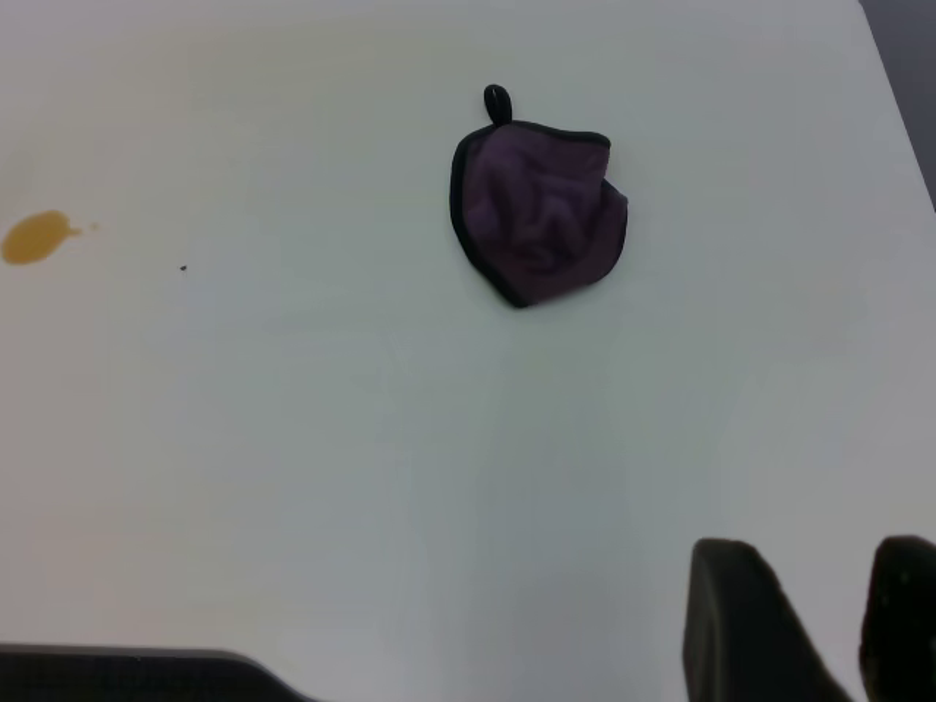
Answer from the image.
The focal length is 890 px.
Looking at the picture, what's the actual width of the rag in cm? 13.4 cm.
From this vantage point, how far off is the rag in cm? 59.6 cm.
Checking: how far is the stain from my camera right now in cm? 59.4 cm.
